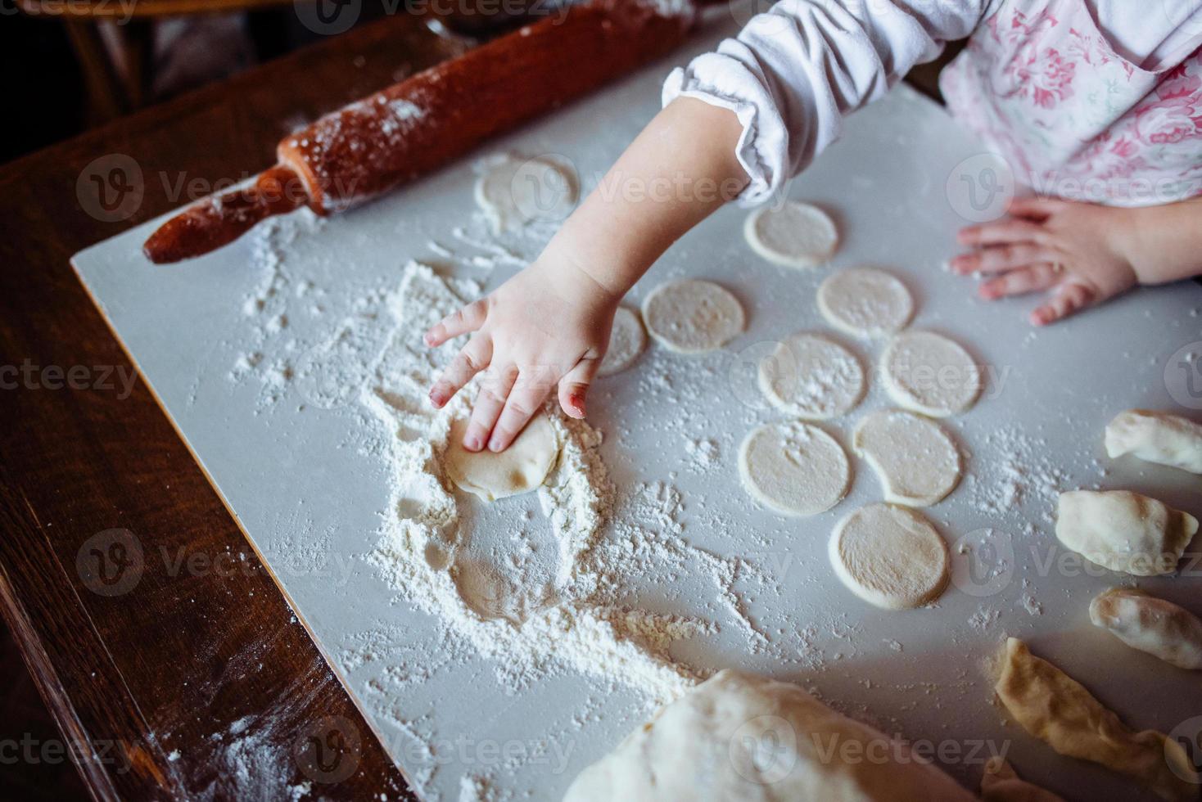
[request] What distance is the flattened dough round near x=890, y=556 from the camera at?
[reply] Approximately 58.4 centimetres.
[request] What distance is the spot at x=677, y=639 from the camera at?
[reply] Approximately 56.0 centimetres.
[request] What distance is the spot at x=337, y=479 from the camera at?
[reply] Approximately 59.6 centimetres.
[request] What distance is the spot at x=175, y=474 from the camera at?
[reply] Approximately 59.6 centimetres.
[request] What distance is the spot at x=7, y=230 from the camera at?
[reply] Approximately 67.6 centimetres.
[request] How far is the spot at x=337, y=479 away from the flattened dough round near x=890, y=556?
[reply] It's about 29.5 centimetres.
